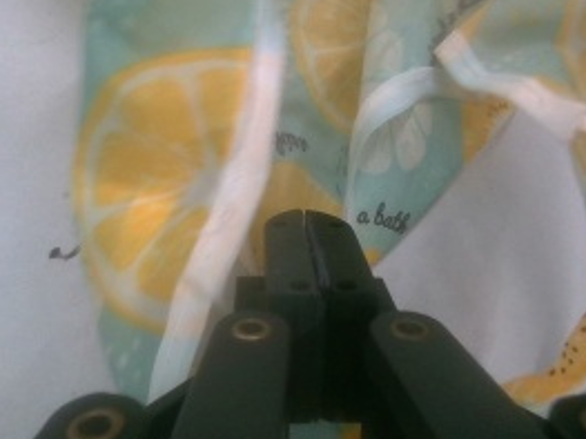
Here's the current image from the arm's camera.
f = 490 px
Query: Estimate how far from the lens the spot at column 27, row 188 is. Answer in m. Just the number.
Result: 0.107
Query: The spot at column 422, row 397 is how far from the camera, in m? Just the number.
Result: 0.056
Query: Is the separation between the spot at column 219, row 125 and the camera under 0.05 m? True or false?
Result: False.
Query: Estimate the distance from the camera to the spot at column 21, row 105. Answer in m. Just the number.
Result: 0.118
